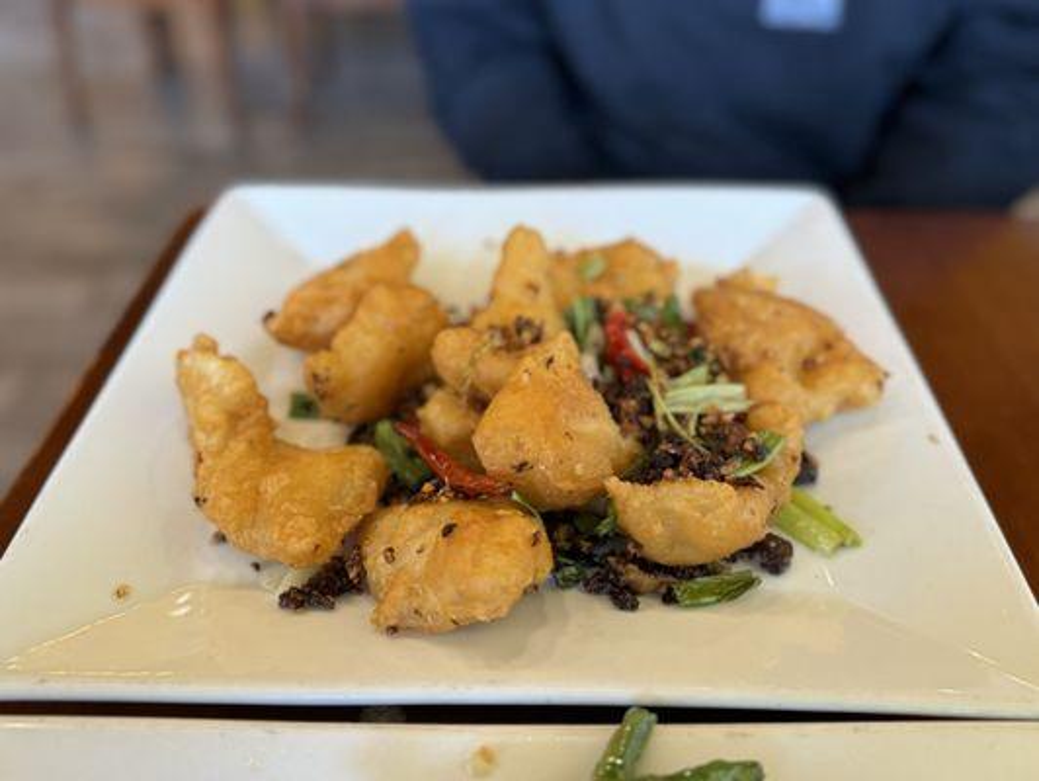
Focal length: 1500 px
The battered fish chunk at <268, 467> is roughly 52mm across.
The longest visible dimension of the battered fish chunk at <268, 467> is 78mm.
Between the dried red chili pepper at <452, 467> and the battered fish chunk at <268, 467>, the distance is 59mm.
